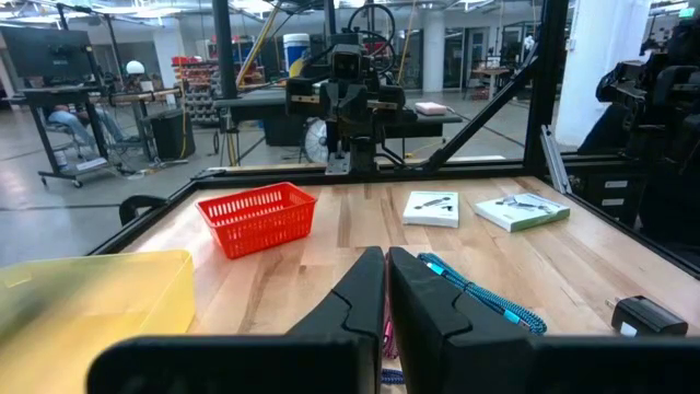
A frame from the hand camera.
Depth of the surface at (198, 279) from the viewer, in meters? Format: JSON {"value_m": 0.457}
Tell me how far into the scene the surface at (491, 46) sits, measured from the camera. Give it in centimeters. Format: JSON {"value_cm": 387.3}
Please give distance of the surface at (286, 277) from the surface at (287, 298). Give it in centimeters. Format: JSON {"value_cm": 4.5}
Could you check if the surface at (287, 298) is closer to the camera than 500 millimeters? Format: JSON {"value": true}
